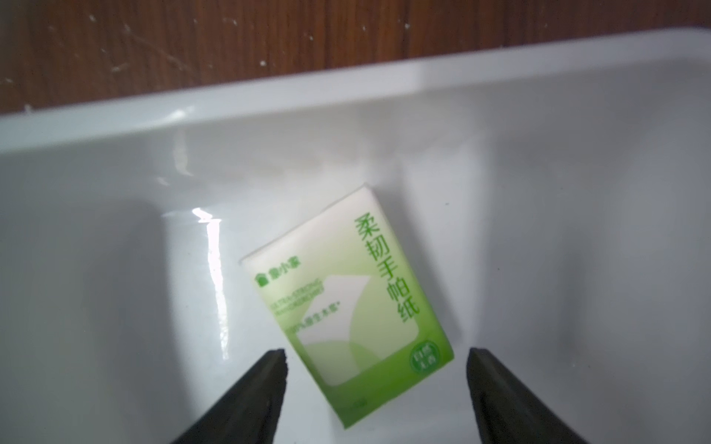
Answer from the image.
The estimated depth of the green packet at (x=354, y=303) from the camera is 8.5 cm.
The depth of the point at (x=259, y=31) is 10.3 cm.
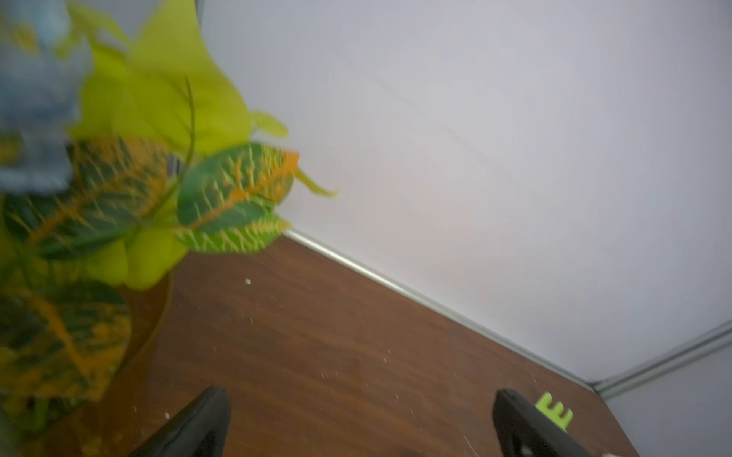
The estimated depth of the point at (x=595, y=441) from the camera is 53.4 cm.
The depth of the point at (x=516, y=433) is 7.8 cm.
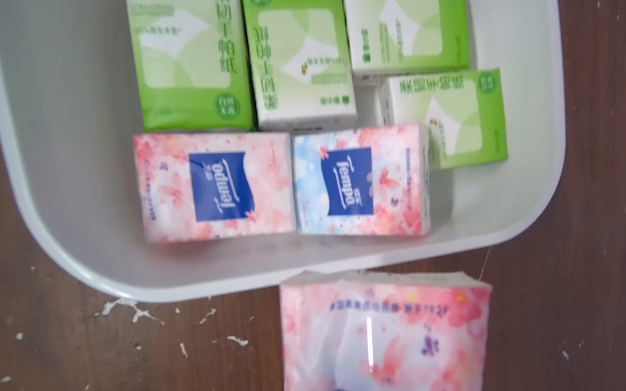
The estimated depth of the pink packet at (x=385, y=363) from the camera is 6.2 cm.
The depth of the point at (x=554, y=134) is 15.5 cm.
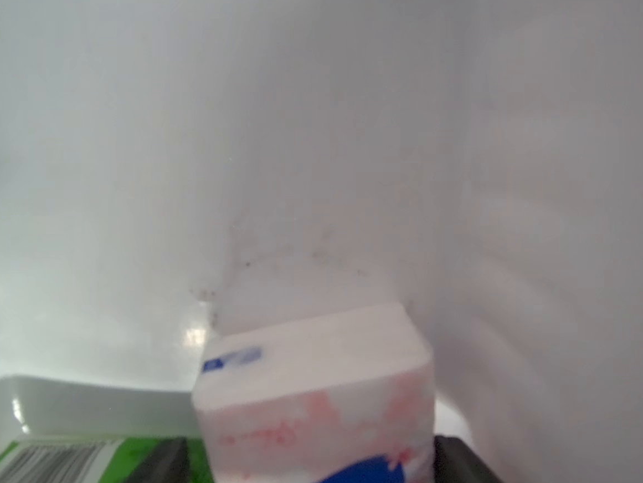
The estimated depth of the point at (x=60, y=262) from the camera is 9.3 cm.
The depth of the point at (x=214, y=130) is 8.8 cm.
